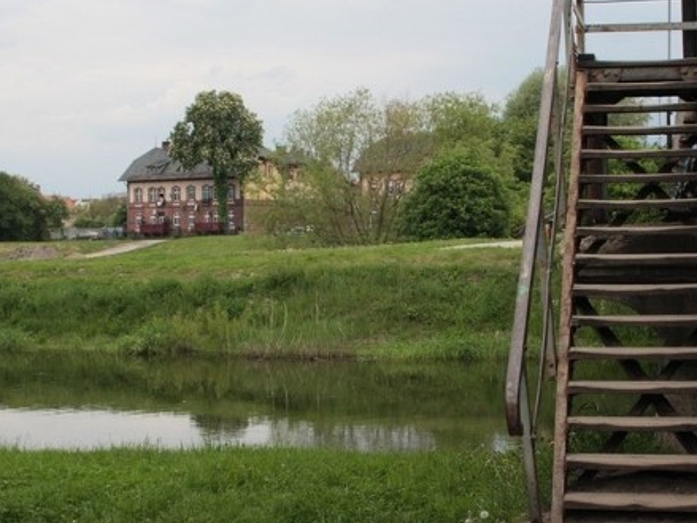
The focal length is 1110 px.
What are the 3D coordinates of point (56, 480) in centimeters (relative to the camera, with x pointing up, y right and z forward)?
(-184, -245, 943)

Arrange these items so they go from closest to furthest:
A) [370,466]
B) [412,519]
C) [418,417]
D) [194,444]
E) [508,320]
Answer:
[412,519] → [370,466] → [194,444] → [418,417] → [508,320]

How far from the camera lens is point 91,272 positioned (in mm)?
37365

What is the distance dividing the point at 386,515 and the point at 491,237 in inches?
1355

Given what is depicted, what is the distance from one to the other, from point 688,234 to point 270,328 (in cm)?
2059

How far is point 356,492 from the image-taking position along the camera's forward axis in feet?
27.9

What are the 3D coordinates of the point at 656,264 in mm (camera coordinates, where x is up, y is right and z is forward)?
(-27, 2588, 9294)

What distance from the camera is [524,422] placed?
736cm

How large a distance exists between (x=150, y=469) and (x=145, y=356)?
19877 millimetres

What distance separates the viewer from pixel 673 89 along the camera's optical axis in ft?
34.5

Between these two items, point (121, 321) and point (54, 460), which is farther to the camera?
point (121, 321)

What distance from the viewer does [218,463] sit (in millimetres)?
10004

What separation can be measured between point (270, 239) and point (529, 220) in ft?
143

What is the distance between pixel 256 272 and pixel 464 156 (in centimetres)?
1353

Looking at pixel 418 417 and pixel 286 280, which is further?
pixel 286 280

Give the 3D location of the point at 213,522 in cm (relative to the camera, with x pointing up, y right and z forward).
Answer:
(-186, -96, 800)

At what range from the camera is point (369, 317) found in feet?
96.4

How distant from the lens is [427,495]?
8.36 metres

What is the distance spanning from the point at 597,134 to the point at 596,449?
295 centimetres

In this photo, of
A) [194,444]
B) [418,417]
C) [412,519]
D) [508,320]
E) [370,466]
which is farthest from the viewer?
[508,320]

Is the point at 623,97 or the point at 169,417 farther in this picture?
the point at 169,417

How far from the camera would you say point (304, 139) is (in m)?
53.3

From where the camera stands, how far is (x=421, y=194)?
4419cm
